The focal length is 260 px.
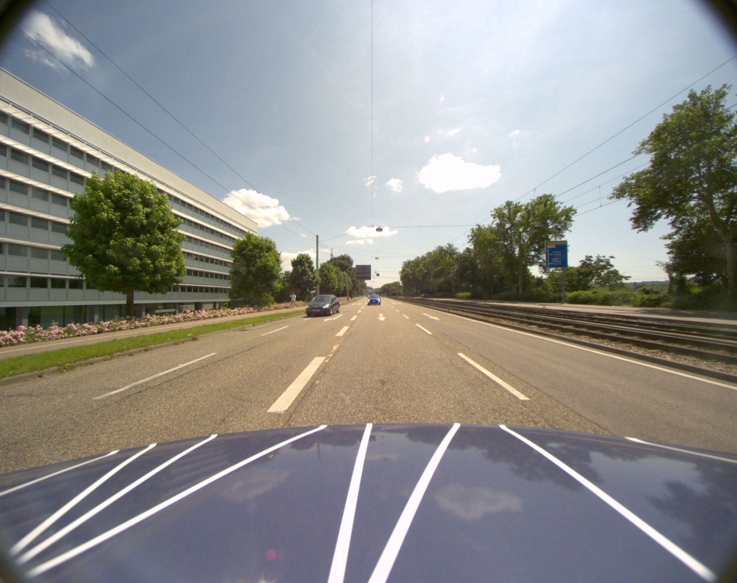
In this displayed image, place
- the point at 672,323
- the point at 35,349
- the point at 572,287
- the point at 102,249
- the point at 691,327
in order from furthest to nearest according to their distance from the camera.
the point at 572,287 → the point at 102,249 → the point at 672,323 → the point at 691,327 → the point at 35,349

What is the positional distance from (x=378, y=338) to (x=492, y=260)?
135ft

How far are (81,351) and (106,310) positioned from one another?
43852mm

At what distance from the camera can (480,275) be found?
56.2m

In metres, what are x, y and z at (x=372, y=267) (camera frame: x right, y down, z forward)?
(0.50, -6.32, 61.25)

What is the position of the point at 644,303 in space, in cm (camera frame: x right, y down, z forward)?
(2440, 78, 2302)

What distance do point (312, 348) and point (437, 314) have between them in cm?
1296

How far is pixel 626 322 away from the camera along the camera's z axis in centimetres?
1260

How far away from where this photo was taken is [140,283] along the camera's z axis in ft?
43.5

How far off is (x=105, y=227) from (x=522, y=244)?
159 feet

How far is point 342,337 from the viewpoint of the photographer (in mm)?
9687

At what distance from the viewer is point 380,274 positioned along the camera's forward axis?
5990cm

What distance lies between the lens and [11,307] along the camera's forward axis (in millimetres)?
27419

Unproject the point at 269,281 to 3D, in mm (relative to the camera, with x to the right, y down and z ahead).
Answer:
(-9612, -1223, 24851)

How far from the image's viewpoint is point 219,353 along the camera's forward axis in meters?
7.80

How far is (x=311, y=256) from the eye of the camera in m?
38.2

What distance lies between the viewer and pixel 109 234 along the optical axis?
1285 centimetres

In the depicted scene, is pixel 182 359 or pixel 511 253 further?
pixel 511 253

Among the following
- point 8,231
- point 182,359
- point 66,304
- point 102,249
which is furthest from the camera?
point 66,304

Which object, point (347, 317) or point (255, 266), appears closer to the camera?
point (347, 317)

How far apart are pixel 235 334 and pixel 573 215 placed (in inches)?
1848

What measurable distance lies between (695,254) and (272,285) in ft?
128

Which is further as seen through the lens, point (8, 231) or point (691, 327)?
point (8, 231)
